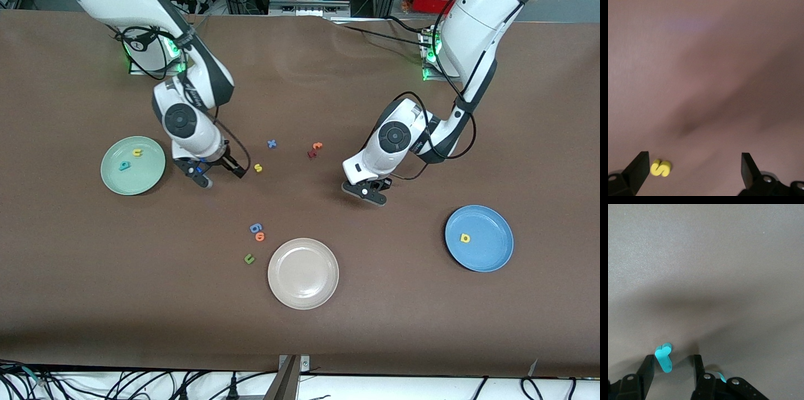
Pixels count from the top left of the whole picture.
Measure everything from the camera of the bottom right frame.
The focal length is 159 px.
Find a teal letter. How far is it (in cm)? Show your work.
Pixel: (663, 357)
Endpoints: (663, 344), (663, 371)
Apparent span = 371 - 344 = 27 px
Actual span ≈ 2.7 cm
Distance from the camera = focal length * actual span / apparent span = 159 * 2.7 / 27 = 15.9 cm
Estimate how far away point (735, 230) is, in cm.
14.3
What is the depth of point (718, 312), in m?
0.153
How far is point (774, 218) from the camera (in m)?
0.143
